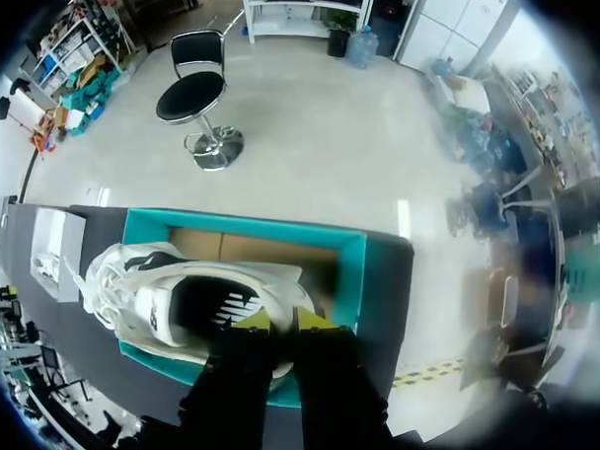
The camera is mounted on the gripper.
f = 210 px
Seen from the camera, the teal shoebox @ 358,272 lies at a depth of 29.1 cm.
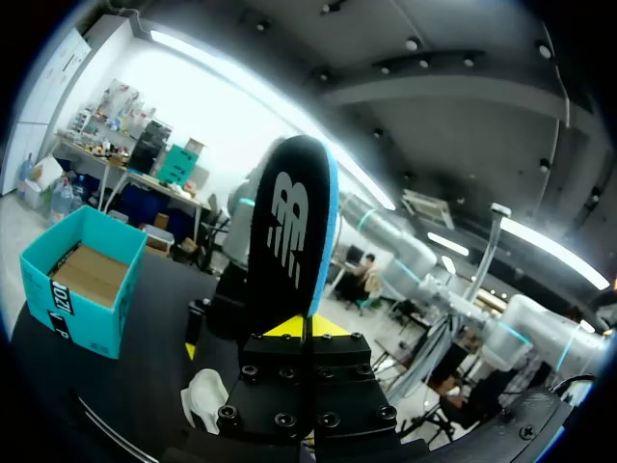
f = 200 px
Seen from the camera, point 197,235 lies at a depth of 236.5 cm.
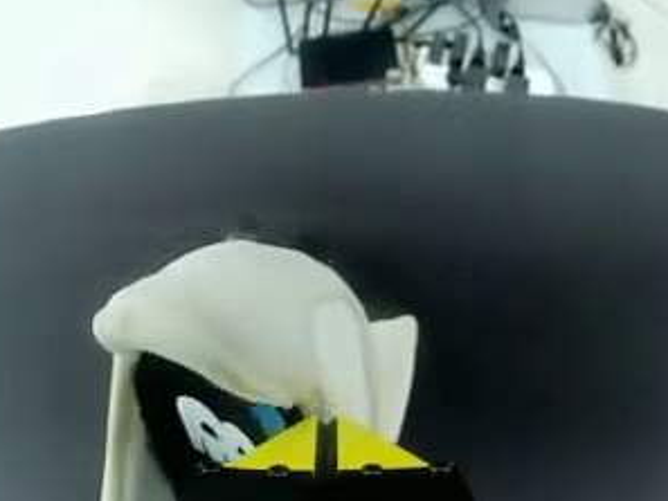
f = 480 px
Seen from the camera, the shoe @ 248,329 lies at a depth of 12.7 cm.
